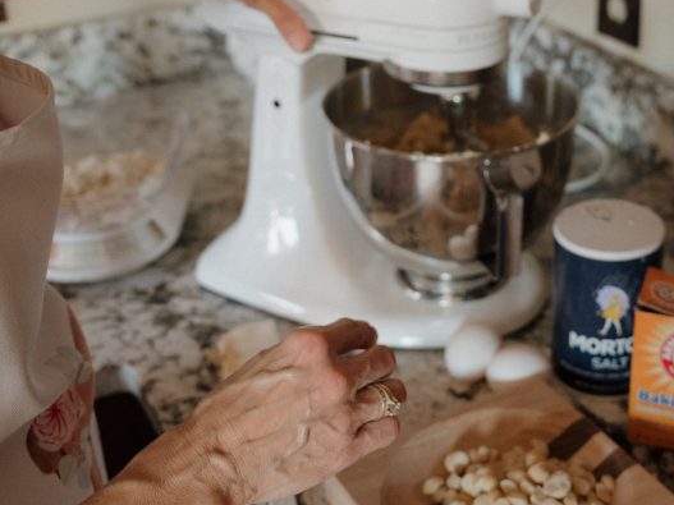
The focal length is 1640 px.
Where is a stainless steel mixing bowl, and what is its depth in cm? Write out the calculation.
Pixel: (454, 188)
Edge pixels: (337, 168), (564, 180)
Size in the image = sqrt((564 - 337)^2 + (180 - 168)^2) = 227 px
Actual size ≈ 18.3 cm
Distance from the camera = focal length * actual size / size in the image = 1640 * 18.3 / 227 = 132.2 cm
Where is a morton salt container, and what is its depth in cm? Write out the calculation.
Pixel: (599, 288)
Edge pixels: (586, 390), (614, 198)
Size in the image = sqrt((614 - 586)^2 + (390 - 198)^2) = 194 px
Actual size ≈ 14.6 cm
Distance from the camera = focal length * actual size / size in the image = 1640 * 14.6 / 194 = 123.4 cm
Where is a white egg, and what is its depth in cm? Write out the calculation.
Pixel: (516, 363)
Edge pixels: (485, 375), (546, 354)
Size in the image = sqrt((546 - 485)^2 + (375 - 354)^2) = 65 px
Actual size ≈ 5.0 cm
Distance from the camera = focal length * actual size / size in the image = 1640 * 5.0 / 65 = 126.2 cm
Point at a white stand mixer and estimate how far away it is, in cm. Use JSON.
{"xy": [293, 169], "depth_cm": 138.9}
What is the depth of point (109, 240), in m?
1.468
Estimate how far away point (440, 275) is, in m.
1.357
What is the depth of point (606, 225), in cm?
123.4
